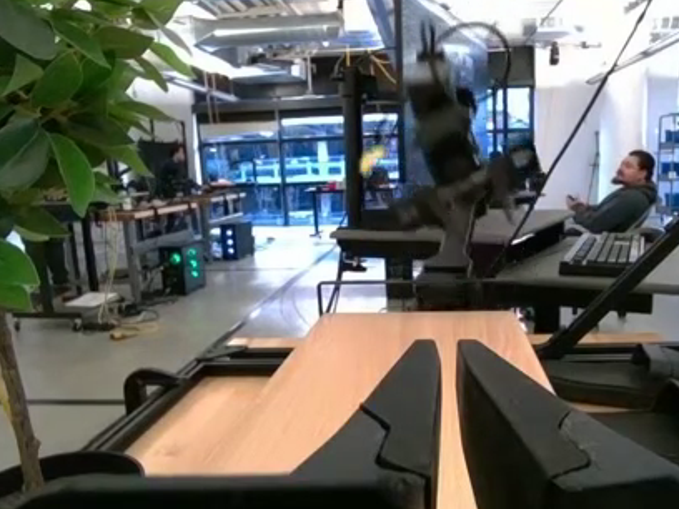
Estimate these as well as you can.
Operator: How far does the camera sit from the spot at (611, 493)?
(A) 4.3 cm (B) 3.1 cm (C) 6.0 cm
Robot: (A) 4.3 cm
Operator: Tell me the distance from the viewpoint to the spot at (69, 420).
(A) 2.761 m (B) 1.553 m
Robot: (A) 2.761 m
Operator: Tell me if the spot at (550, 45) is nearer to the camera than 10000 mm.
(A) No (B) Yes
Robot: (B) Yes
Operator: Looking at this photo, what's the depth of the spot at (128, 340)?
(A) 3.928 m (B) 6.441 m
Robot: (A) 3.928 m
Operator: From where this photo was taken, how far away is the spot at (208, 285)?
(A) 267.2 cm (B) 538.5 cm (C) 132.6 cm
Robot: (B) 538.5 cm
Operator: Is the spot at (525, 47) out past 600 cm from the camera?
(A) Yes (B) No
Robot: (B) No
